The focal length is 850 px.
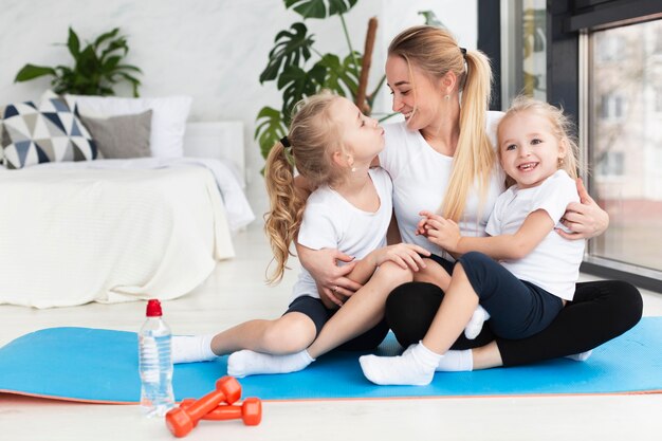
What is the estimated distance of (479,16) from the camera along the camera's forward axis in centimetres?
399

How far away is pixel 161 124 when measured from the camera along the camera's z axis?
5020 mm

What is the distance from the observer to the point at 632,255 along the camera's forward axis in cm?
343

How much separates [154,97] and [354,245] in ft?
11.8

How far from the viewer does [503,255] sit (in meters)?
1.86

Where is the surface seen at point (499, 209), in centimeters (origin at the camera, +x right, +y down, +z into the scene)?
(39, -2, 198)

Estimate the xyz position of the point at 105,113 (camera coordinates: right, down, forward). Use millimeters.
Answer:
(-1312, -621, 4953)

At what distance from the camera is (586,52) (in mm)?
3463

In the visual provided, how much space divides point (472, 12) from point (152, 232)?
6.55 feet

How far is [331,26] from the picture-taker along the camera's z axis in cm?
546

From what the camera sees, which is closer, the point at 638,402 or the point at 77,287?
the point at 638,402

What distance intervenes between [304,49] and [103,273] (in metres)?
1.57

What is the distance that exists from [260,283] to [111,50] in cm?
273

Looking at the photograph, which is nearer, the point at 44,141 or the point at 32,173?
the point at 32,173

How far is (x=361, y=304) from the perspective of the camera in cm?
190

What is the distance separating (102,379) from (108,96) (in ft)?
12.6

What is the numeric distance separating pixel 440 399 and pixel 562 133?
68cm

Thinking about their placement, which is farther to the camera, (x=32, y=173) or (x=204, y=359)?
(x=32, y=173)

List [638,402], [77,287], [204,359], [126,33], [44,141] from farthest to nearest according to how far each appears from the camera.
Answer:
[126,33] > [44,141] > [77,287] > [204,359] > [638,402]

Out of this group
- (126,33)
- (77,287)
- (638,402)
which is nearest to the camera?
(638,402)

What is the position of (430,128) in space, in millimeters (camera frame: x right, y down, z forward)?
(246, -227, 2100)

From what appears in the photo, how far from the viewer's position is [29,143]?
4309mm

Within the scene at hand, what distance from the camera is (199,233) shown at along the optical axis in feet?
11.2
